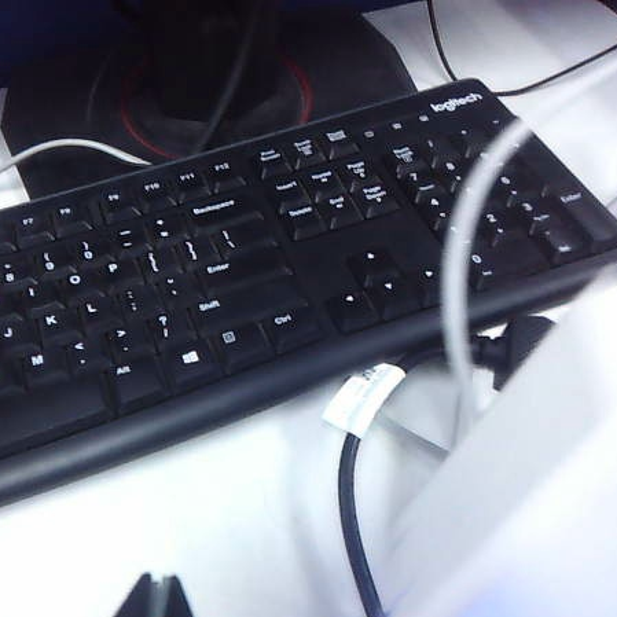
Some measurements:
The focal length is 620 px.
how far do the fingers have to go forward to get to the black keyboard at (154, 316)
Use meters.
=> Still 0.179 m.
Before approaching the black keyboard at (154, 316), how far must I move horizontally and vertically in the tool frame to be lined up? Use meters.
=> Go 0.022 m left and 0.048 m down.
